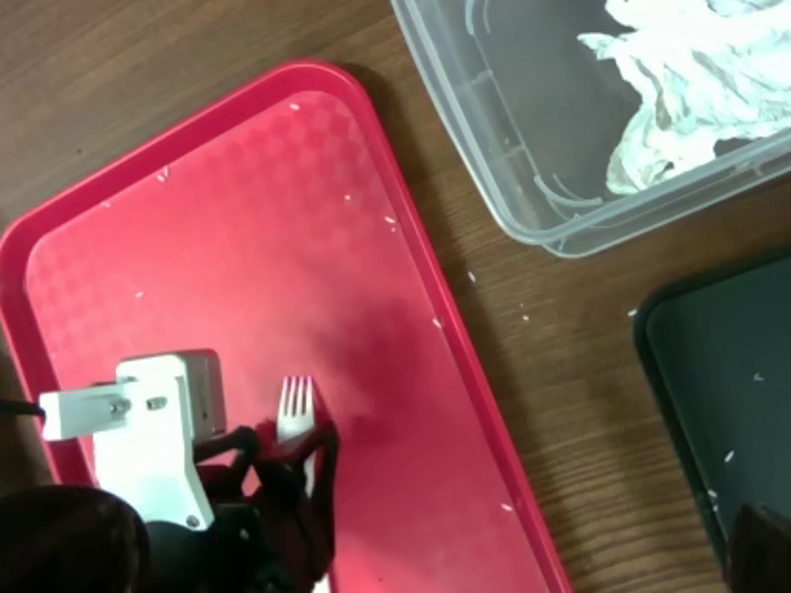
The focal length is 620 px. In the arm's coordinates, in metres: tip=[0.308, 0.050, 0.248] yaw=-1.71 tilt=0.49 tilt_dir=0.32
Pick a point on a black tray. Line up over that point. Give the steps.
Black tray: pixel (753, 331)
Spot straight below the gripper: (537, 368)
Gap right in the image ≈ 0.112 m
Gap up in the image ≈ 0.022 m
Image right, in the arm's axes = (cos(yaw), sin(yaw)) = (cos(-1.71), sin(-1.71)) = (-0.139, -0.990)
Image up, in the arm's axes = (-sin(yaw), cos(yaw)) = (0.990, -0.139)
Move = gap right × image right + gap up × image up = 0.112 × (-0.139, -0.990) + 0.022 × (0.990, -0.139) = (0.006, -0.114) m
New position = tip + move = (0.308, 0.050) + (0.006, -0.114) = (0.314, -0.064) m
Length of the move = √(0.006² + (-0.114)²) = 0.114 m
Lined up before the move (within 0.02 m)? 0.114 ≥ 0.02, so no
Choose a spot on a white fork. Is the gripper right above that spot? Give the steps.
White fork: pixel (297, 413)
Spot straight below the gripper: (537, 368)
Gap right in the image ≈ -0.135 m
Gap up in the image ≈ -0.027 m
Image right, in the arm's axes = (cos(yaw), sin(yaw)) = (cos(-1.71), sin(-1.71)) = (-0.139, -0.990)
Image up, in the arm's axes = (-sin(yaw), cos(yaw)) = (0.990, -0.139)
Move = gap right × image right + gap up × image up = -0.135 × (-0.139, -0.990) + (-0.027) × (0.990, -0.139) = (-0.008, 0.137) m
New position = tip + move = (0.308, 0.050) + (-0.008, 0.137) = (0.300, 0.187) m
Length of the move = √((-0.008)² + 0.137²) = 0.137 m
Lined up (within 0.02 m)? 0.137 ≥ 0.02, so no
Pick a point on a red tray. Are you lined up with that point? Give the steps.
Red tray: pixel (238, 246)
Spot straight below the gripper: (537, 368)
Gap right in the image ≈ -0.186 m
Gap up in the image ≈ 0.073 m
Image right, in the arm's axes = (cos(yaw), sin(yaw)) = (cos(-1.71), sin(-1.71)) = (-0.139, -0.990)
Image up, in the arm's axes = (-sin(yaw), cos(yaw)) = (0.990, -0.139)
Move = gap right × image right + gap up × image up = -0.186 × (-0.139, -0.990) + 0.073 × (0.990, -0.139) = (0.098, 0.174) m
New position = tip + move = (0.308, 0.050) + (0.098, 0.174) = (0.406, 0.224) m
Length of the move = √(0.098² + 0.174²) = 0.200 m
Lined up (within 0.02 m)? 0.200 ≥ 0.02, so no
